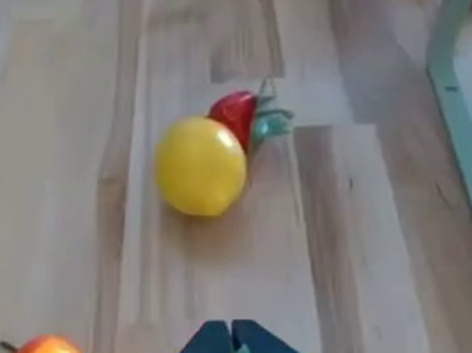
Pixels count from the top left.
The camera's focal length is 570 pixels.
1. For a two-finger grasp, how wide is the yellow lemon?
4.1cm
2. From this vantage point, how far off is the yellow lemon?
25.8cm
